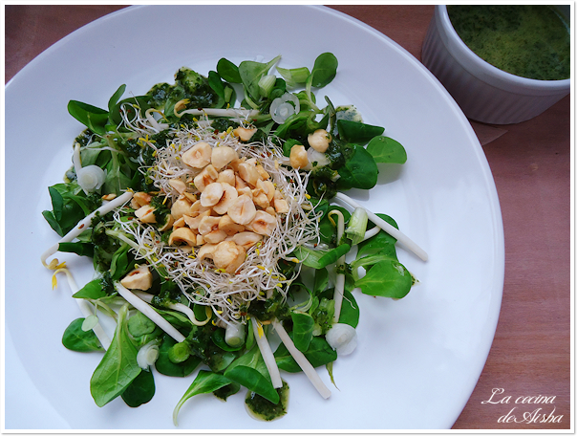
### Can you tell how far the salad is from the camera, in centimetres? A rough figure will do. Format: JSON
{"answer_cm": 23}

### Width of the white ramekin at <485, 79> please. In centimetres, please. A rough figure will do. Format: JSON
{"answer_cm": 8}

### Please check if the salad's width goes beyond 47 centimeters. Format: JSON
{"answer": false}

